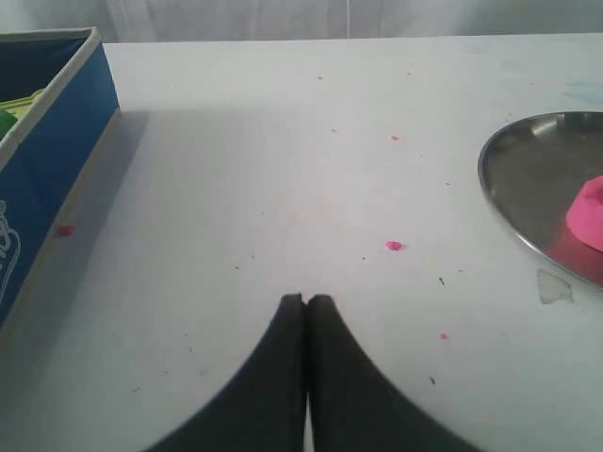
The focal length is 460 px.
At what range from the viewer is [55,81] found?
356 millimetres

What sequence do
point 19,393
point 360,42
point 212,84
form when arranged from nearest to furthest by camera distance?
point 19,393, point 212,84, point 360,42

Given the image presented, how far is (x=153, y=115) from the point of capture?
0.503 m

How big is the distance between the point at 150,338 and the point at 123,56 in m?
0.494

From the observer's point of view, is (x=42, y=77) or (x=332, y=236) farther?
(x=42, y=77)

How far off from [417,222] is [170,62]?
430 mm

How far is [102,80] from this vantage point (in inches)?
17.88

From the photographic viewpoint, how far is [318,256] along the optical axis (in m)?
0.327

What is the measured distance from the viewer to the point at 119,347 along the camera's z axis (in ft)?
0.891

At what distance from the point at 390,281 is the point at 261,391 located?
24.4 cm

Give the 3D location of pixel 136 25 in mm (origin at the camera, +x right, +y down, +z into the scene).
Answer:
(-261, -285, 745)

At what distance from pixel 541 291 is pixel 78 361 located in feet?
0.934

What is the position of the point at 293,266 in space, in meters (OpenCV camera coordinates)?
(-0.004, 0.043, 0.319)

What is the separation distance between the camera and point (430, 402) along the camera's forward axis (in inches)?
9.53

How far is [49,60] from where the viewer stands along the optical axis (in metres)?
0.463

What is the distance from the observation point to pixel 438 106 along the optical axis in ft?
1.677

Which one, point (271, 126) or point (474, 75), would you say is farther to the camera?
point (474, 75)

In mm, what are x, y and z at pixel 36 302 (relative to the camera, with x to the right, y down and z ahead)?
(-168, 63, 299)

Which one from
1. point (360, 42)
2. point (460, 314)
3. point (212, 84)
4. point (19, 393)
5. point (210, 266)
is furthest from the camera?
point (360, 42)

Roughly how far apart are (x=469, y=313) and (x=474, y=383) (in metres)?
0.048

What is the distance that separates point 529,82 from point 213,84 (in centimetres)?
38.0

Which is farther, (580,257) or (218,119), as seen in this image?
(218,119)

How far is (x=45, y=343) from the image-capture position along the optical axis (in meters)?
0.275
